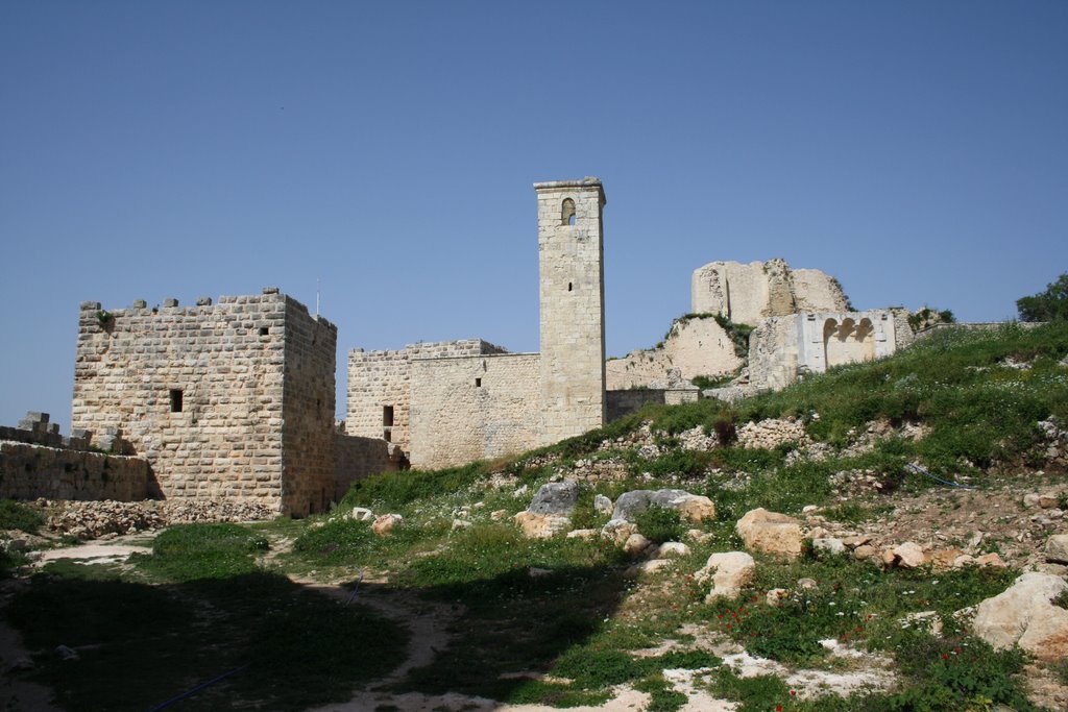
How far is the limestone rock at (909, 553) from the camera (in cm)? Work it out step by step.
Endpoints: (893, 555), (925, 555)
Actual size ≈ 32.0 cm
Apparent size = 925 - 893 = 32 px
Focal length ≈ 870 px
Depth = focal length · actual size / apparent size = 870 · 32.0 / 32 = 870.0 cm
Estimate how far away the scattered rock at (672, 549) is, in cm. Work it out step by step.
Endpoints: (657, 552), (690, 549)
Actual size ≈ 38.7 cm
Apparent size = √((690 - 657)² + (552 - 549)²) = 33 px
Depth = focal length · actual size / apparent size = 870 · 38.7 / 33 = 1020.3 cm
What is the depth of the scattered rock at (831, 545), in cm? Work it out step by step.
Endpoints: (812, 541), (846, 549)
Actual size ≈ 38.5 cm
Apparent size = √((846 - 812)² + (549 - 541)²) = 35 px
Depth = focal length · actual size / apparent size = 870 · 38.5 / 35 = 957.0 cm
